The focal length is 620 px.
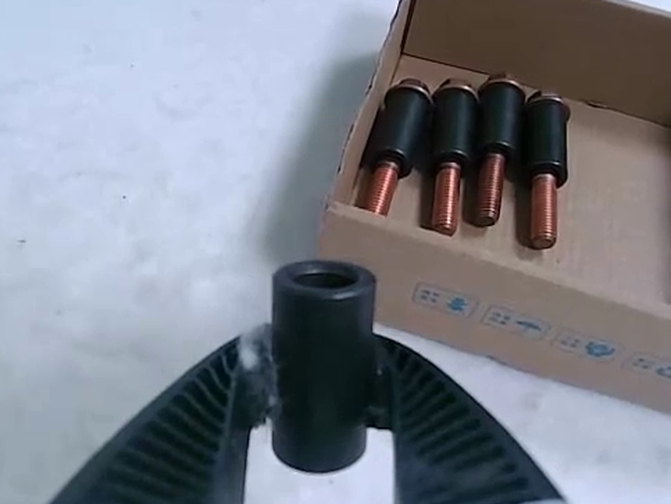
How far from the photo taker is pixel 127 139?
0.798 feet

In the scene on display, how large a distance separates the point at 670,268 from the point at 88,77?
9.32 inches

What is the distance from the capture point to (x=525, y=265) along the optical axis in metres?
0.165

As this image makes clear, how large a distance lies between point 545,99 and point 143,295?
0.166 metres

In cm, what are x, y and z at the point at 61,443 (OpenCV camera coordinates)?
(-7.7, 5.4, 18.0)

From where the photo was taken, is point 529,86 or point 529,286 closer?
point 529,286

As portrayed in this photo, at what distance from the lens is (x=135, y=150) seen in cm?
24.0

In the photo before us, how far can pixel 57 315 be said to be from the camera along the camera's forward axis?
0.202 m

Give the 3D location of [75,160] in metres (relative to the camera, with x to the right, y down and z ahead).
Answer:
(-0.096, -0.034, 0.236)

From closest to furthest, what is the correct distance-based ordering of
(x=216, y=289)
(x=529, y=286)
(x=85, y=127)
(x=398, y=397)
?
1. (x=398, y=397)
2. (x=529, y=286)
3. (x=216, y=289)
4. (x=85, y=127)

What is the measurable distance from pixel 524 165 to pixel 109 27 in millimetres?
186

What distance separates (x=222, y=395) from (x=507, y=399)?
113mm

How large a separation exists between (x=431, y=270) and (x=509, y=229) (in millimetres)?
65

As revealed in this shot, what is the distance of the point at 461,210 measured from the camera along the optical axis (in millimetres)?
228

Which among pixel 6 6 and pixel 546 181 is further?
pixel 6 6

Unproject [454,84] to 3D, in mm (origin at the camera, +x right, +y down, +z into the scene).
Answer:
(46, -65, 241)

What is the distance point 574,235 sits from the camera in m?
0.228

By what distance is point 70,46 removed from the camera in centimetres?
26.9

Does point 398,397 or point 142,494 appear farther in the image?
point 398,397

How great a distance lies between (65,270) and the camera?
211mm

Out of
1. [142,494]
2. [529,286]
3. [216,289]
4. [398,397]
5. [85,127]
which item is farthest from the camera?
[85,127]

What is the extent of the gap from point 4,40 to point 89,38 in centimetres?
3.4

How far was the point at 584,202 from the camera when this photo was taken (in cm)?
23.6
